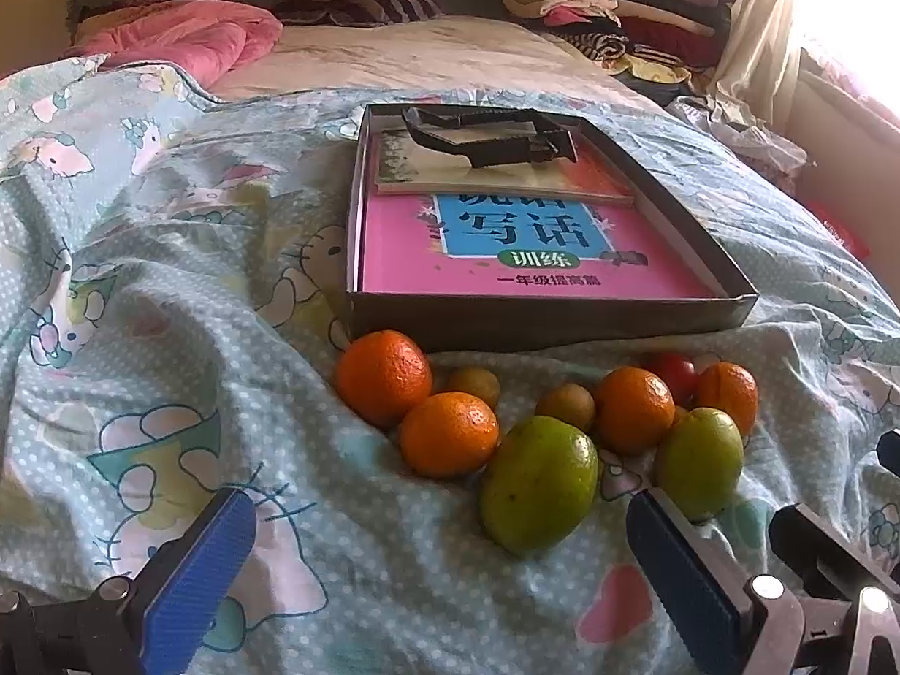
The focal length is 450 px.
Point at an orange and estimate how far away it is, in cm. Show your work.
Pixel: (382, 373)
Endpoints: (348, 404), (418, 347)
Apparent span = √((418 - 348)² + (404 - 347)²) = 90 px
Actual span ≈ 3.6 cm
Depth = focal length · actual span / apparent span = 450 · 3.6 / 90 = 18.0 cm
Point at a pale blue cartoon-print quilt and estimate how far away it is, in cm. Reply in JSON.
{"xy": [106, 264], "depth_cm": 23.7}
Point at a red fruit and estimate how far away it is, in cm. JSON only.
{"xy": [674, 367], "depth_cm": 20.8}
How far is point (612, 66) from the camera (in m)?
1.330
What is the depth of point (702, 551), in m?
0.074
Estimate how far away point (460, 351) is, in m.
0.211
